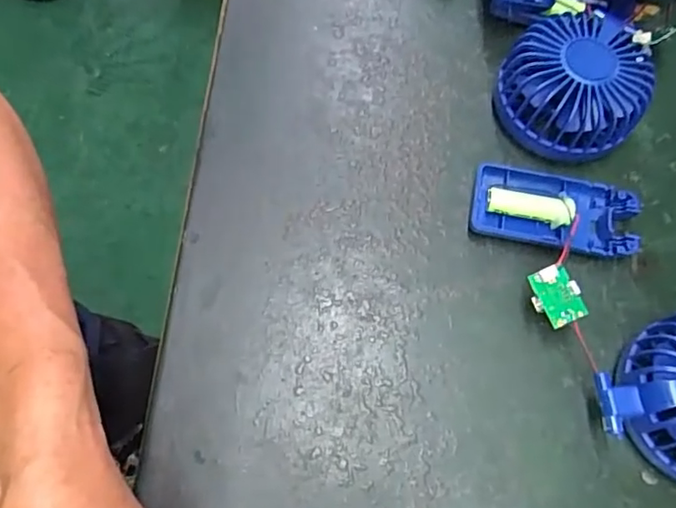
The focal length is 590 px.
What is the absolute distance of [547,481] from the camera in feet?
0.98

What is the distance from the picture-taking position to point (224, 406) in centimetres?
31.1

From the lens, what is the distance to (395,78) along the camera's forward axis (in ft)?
1.27

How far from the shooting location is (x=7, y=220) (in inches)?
11.14

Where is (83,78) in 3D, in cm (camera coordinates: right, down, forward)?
(-53.5, -36.8, 123.7)

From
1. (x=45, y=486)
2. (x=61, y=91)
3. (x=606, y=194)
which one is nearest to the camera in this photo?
(x=45, y=486)

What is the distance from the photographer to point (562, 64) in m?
0.34

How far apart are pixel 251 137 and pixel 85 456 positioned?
0.21 meters

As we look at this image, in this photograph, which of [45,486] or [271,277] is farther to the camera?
[271,277]

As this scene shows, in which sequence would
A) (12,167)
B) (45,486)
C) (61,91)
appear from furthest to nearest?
(61,91) → (12,167) → (45,486)

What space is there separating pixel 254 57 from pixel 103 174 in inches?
35.07

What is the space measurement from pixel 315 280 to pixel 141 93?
105.1 centimetres

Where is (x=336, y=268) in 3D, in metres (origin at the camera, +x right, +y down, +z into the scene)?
(-0.001, 0.008, 0.338)

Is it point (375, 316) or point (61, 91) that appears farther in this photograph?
point (61, 91)

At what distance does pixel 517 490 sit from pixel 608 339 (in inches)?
3.83

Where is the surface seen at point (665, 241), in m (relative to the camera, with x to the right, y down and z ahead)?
(0.195, -0.007, 0.349)

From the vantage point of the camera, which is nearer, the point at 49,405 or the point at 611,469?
the point at 49,405

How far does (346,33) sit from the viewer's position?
15.62 inches

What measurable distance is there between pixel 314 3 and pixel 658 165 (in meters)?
0.25

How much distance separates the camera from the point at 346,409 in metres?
0.31

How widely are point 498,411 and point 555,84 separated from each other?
0.19 meters

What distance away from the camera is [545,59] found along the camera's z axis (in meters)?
0.35

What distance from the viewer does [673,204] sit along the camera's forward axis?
0.36 metres
